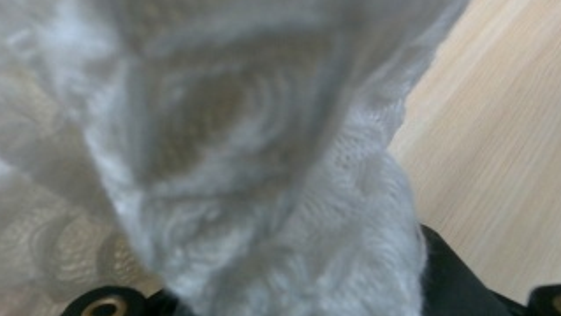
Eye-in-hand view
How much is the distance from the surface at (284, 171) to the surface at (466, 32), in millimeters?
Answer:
approximately 224 mm
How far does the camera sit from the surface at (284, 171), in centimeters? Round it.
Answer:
approximately 6 cm
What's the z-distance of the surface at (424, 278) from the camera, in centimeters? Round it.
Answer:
approximately 7 cm
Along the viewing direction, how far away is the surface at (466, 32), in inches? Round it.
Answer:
approximately 9 in
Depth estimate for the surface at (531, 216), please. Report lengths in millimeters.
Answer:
approximately 174 mm
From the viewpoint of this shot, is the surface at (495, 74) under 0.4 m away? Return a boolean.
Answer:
true
